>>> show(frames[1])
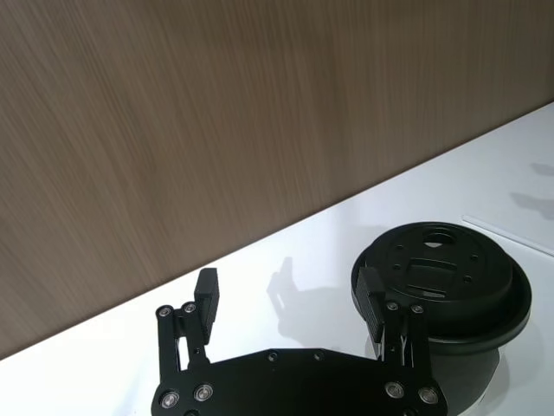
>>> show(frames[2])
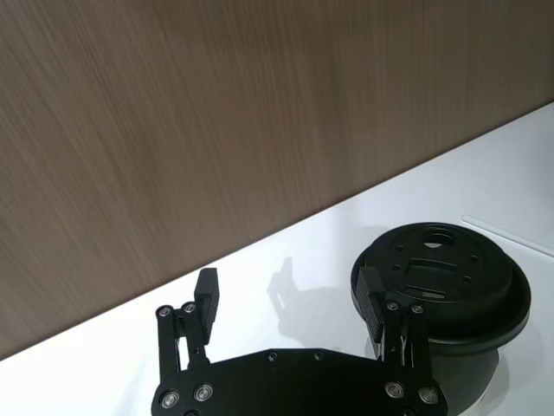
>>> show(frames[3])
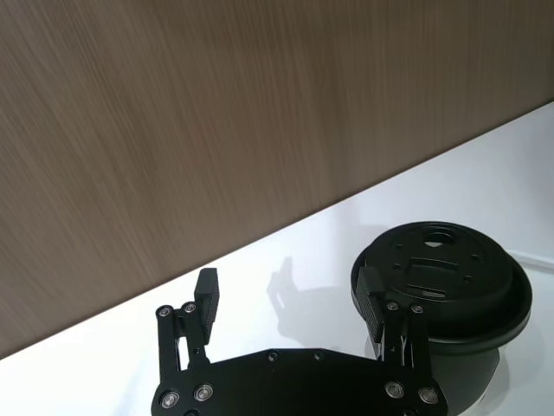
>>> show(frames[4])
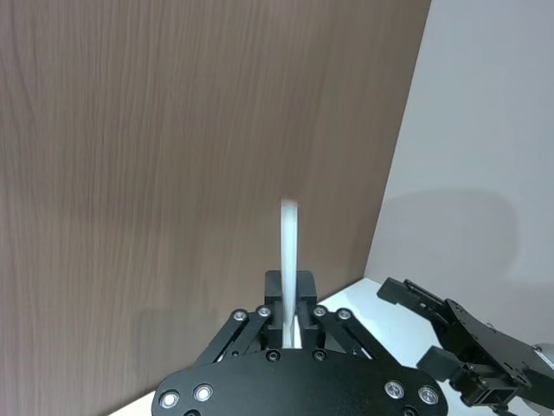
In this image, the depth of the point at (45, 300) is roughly twenty-six centimetres.
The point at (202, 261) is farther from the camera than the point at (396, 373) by twenty-eight centimetres.
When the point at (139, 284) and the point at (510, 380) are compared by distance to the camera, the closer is the point at (510, 380).
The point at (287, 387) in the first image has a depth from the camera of ten centimetres.
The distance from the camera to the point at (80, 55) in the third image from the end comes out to twenty-seven centimetres.
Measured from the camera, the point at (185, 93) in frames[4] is thirty centimetres away.
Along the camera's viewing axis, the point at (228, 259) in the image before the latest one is forty-one centimetres out.
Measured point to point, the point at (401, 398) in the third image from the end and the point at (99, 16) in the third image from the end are thirty-two centimetres apart.
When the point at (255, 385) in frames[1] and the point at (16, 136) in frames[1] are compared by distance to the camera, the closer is the point at (255, 385) in frames[1].
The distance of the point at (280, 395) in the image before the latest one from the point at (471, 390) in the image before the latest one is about sixteen centimetres.
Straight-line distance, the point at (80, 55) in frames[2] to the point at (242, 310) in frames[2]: twenty-seven centimetres.
